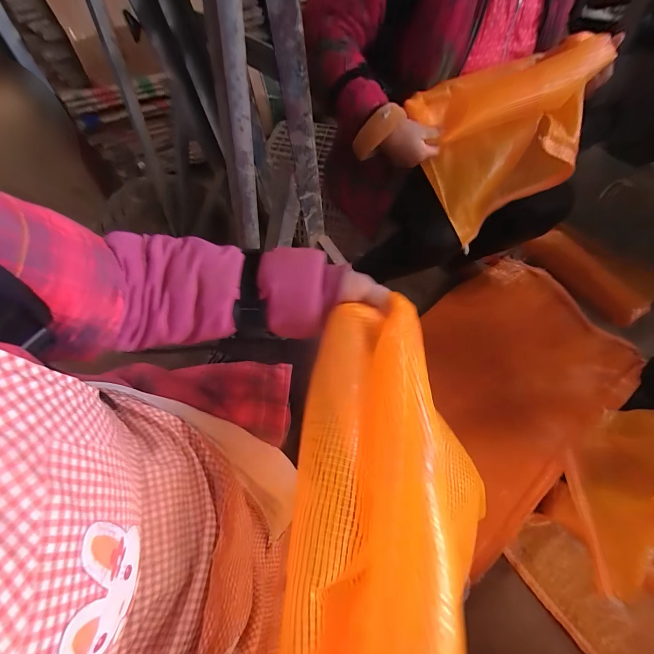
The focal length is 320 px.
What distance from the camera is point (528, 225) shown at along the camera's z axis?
77.9 cm

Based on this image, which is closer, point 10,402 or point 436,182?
point 10,402

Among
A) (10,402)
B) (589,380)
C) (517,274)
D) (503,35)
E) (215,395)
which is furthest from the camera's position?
(517,274)

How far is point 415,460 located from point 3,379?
0.739 feet

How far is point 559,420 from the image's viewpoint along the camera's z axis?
0.765 metres

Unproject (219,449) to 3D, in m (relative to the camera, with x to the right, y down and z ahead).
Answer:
(-0.127, 0.144, 0.371)

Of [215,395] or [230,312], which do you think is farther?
[215,395]

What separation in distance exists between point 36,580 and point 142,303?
0.718ft

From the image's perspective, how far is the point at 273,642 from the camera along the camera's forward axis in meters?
0.394

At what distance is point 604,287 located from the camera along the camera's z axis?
106.1cm

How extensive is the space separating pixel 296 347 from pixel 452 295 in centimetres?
74.6

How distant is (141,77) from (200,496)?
1.266 m

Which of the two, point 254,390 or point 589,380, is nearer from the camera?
point 254,390

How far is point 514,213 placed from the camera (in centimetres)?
75.3

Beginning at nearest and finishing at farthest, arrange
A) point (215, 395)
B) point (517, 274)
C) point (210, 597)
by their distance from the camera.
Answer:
point (210, 597)
point (215, 395)
point (517, 274)

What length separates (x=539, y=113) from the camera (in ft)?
2.032

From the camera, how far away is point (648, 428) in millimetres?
582

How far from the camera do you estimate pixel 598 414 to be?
2.411 ft

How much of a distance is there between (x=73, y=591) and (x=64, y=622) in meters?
0.011

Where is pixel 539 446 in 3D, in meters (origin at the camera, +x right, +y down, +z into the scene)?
(0.484, 0.273, 0.720)

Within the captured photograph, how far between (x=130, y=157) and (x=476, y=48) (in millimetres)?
1084

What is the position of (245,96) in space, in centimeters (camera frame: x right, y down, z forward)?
(-9.3, -26.2, 35.9)

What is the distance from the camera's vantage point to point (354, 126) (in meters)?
0.616
